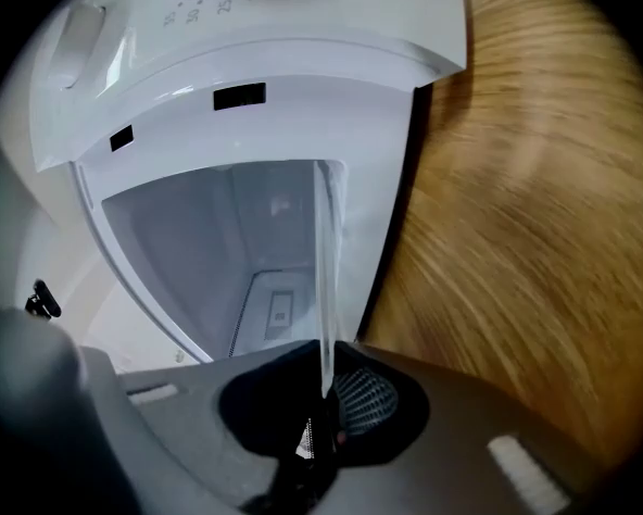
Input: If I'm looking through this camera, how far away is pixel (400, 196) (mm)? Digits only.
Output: 107
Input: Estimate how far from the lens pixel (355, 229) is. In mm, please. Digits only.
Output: 93
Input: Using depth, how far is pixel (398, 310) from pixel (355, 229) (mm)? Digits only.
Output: 73
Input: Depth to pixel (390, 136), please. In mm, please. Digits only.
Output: 63
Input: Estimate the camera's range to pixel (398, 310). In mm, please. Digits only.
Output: 115
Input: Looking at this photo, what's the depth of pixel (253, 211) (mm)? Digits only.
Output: 334
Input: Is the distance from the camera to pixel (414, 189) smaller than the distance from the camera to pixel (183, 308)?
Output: Yes
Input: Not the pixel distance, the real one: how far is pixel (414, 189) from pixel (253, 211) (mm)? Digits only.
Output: 324
